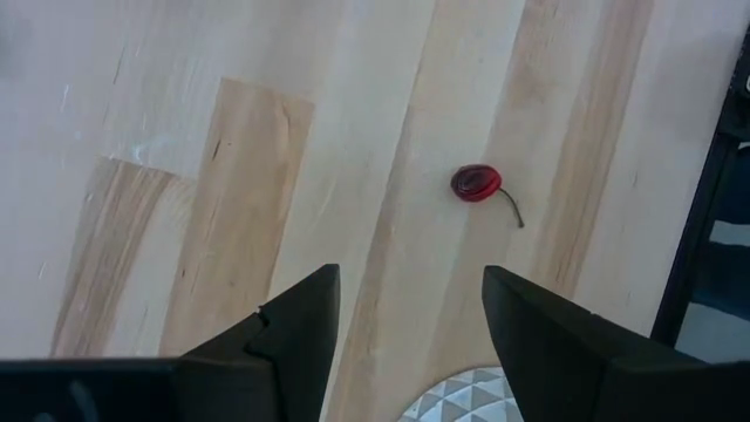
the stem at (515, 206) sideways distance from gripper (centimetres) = 6.4 to the right
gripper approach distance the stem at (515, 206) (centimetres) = 9.8
